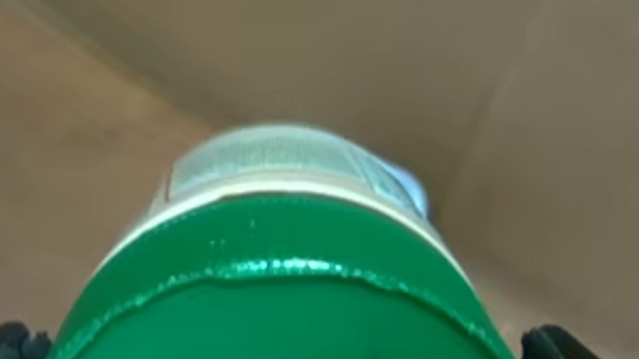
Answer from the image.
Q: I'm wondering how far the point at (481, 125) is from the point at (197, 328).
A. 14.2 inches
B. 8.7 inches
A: A.
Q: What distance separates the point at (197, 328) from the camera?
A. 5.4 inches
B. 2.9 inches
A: B.
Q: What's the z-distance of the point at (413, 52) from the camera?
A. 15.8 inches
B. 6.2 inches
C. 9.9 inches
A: A.
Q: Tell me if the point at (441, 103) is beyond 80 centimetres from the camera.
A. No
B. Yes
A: A.
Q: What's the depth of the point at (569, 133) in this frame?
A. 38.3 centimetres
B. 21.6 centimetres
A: A.
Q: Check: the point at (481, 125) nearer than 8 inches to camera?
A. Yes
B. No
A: B.
